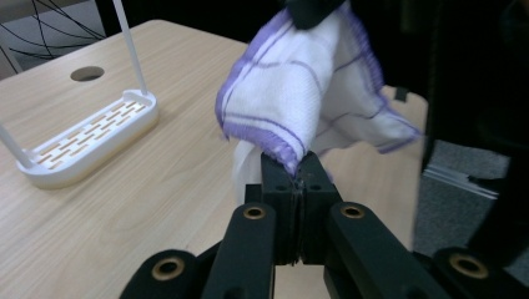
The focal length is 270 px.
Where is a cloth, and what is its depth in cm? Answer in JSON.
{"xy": [302, 102], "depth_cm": 13.1}
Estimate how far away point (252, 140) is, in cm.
12.5
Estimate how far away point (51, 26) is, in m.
1.822
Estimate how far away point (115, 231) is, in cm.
25.6
